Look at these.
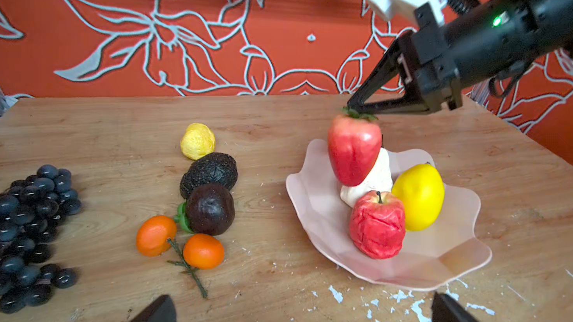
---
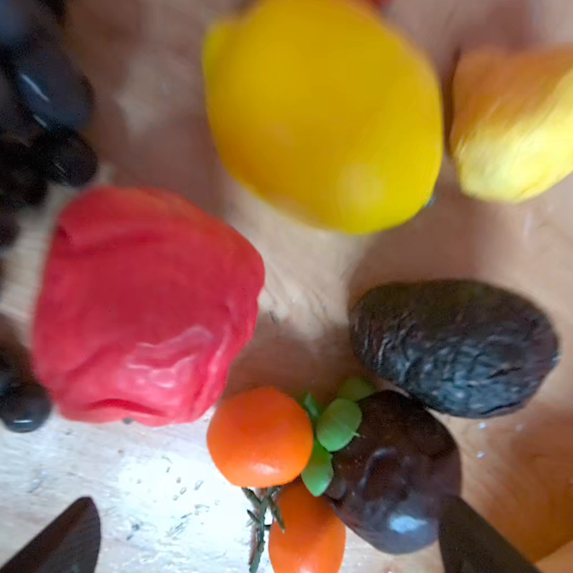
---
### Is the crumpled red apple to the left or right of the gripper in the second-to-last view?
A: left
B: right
B

